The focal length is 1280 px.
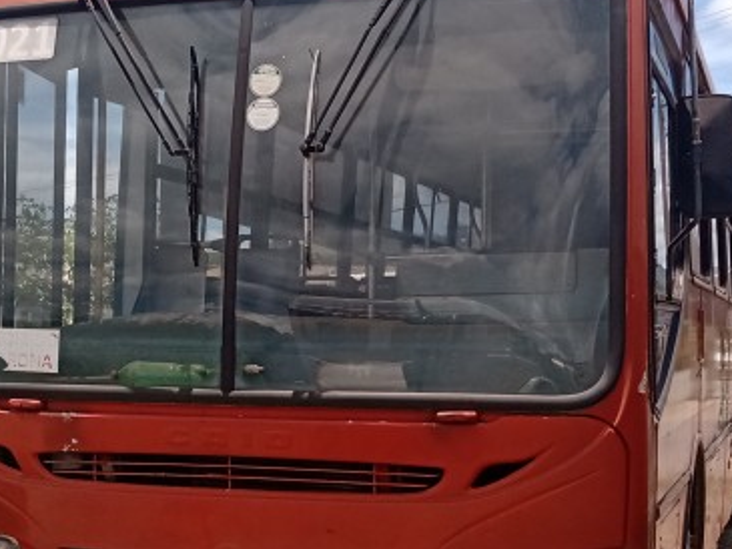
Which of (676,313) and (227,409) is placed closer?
(227,409)

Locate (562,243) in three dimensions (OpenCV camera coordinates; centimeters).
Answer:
(60, -10, 395)

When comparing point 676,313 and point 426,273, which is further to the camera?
point 676,313

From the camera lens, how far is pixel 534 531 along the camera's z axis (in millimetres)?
3816

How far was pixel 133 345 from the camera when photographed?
166 inches

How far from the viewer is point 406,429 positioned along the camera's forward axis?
388 centimetres

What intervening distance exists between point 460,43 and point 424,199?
0.52m

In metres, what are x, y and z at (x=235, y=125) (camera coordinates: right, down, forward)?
(-0.43, -0.49, 4.18)

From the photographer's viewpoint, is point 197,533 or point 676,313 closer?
point 197,533

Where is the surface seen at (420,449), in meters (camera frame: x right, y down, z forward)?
(0.16, 0.53, 3.86)

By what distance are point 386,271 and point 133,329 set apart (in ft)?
2.92

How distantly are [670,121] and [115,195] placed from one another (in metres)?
2.00

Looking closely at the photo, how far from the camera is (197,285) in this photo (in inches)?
164

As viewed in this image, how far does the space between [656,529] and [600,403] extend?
60 centimetres

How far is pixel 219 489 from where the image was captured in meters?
4.07

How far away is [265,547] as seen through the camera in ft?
13.1

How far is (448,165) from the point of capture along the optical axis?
13.2ft

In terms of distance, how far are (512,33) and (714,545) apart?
4.21 m

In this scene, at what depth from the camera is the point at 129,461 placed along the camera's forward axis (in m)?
4.19

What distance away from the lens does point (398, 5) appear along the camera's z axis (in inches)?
163

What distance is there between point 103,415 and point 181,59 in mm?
1228
